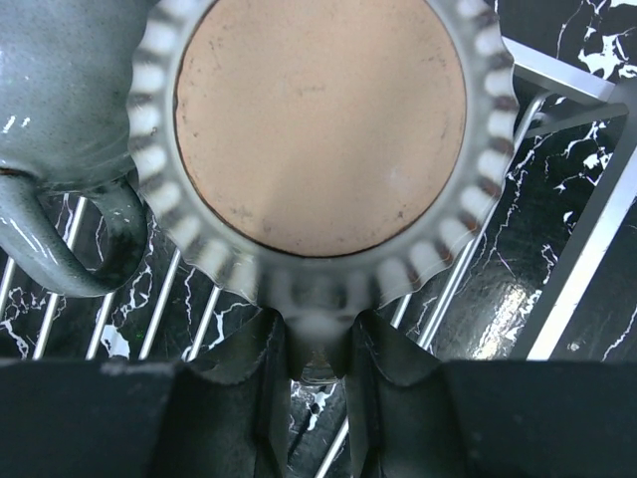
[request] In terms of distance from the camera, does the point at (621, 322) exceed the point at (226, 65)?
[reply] yep
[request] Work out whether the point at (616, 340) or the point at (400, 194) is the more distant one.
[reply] the point at (616, 340)
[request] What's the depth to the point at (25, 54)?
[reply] about 8.6 centimeters
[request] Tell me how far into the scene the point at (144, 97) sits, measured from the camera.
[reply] about 7.9 centimeters
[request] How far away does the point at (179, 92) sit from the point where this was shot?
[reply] about 7.7 centimeters
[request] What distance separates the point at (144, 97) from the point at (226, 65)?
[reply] about 1.9 centimeters
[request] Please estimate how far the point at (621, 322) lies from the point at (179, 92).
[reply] about 25.3 centimeters
